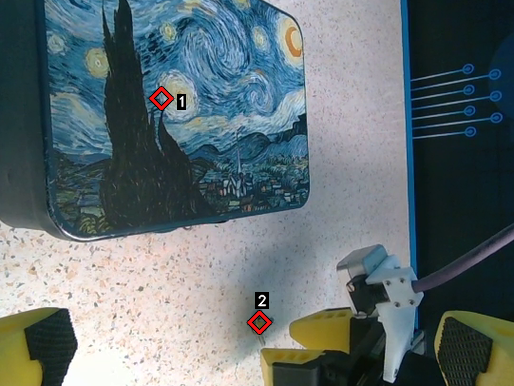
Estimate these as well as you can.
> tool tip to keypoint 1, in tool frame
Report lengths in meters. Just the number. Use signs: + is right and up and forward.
-0.041, 0.035, 0.098
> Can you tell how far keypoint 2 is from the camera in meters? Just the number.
0.327
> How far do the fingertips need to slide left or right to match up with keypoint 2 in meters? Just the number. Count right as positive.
0.007
